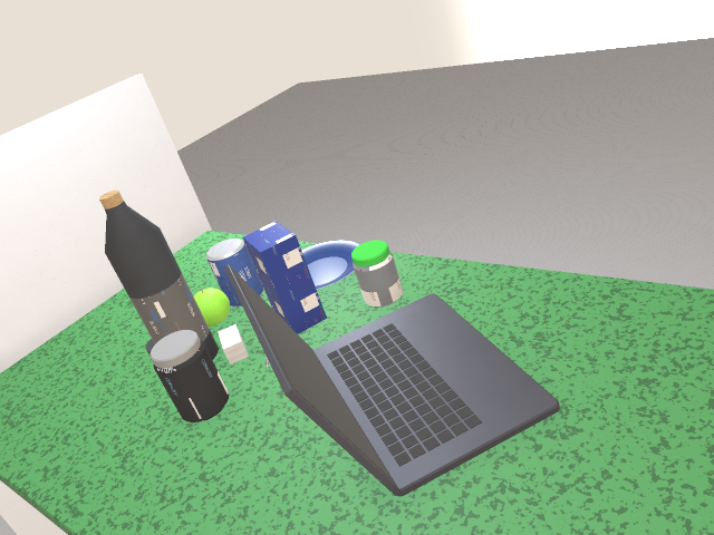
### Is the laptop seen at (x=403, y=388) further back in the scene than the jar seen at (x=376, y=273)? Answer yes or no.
No

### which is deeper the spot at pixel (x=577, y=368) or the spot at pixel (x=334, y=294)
The spot at pixel (x=334, y=294)

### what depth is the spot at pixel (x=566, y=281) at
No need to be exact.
About 96 cm

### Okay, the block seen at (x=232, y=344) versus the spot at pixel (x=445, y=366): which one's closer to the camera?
The spot at pixel (x=445, y=366)

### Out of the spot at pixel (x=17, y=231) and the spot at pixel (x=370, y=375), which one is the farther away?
The spot at pixel (x=17, y=231)

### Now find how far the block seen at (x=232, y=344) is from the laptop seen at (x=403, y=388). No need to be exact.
About 32 cm

